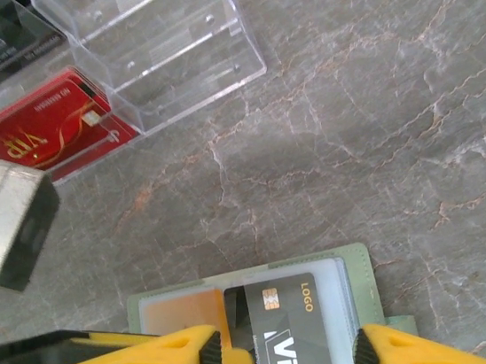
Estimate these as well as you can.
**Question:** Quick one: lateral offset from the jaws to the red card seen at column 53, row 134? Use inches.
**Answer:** left: 6.2 in

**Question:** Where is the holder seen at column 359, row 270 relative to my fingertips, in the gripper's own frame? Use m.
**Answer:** right: 0.039 m, then down: 0.041 m, then forward: 0.088 m

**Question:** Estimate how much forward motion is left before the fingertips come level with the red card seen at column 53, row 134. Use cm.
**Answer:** 16.2 cm

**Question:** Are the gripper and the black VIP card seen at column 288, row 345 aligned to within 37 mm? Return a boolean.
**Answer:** false

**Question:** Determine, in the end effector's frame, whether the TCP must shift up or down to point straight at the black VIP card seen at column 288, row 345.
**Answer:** down

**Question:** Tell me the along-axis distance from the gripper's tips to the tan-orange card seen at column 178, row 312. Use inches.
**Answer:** 3.7 in

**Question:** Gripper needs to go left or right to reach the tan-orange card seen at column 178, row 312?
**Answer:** left

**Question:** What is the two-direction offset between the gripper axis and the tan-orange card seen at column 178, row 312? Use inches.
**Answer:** left: 2.7 in, then down: 3.1 in

